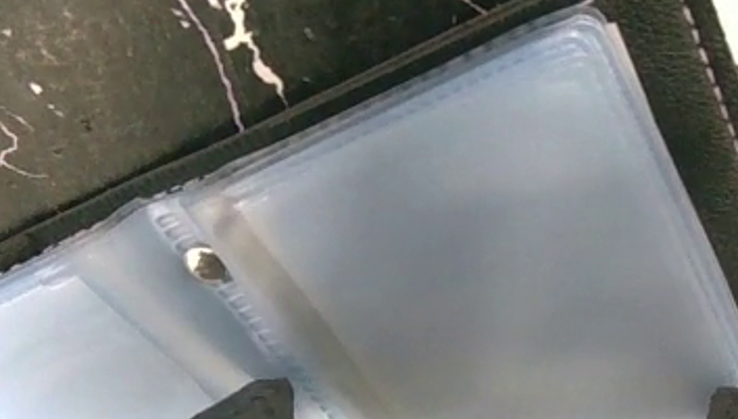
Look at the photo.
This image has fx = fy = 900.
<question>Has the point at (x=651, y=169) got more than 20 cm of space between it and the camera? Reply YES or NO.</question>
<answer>NO</answer>
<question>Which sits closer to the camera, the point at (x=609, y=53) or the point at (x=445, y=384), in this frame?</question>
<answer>Should be the point at (x=609, y=53).</answer>
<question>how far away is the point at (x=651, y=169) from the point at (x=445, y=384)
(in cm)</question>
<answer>roughly 4.8 cm</answer>
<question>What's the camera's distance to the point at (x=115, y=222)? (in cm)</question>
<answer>About 13.8 cm.</answer>
